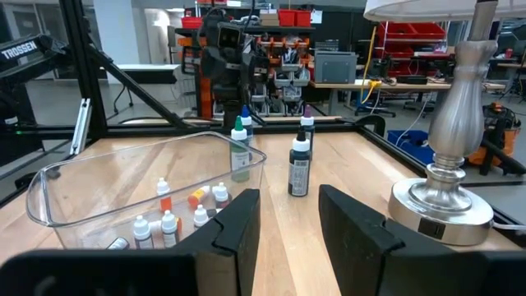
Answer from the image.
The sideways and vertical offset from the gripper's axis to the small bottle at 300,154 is 46mm right and 98mm down.
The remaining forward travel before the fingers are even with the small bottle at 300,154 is 290mm.
